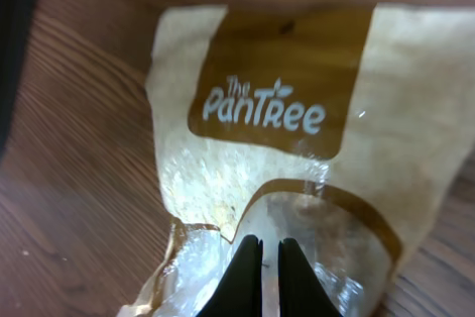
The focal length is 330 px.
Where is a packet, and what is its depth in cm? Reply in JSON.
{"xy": [319, 104], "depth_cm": 11.8}
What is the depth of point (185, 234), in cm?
16.0
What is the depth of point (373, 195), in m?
0.113
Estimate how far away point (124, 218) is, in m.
0.212
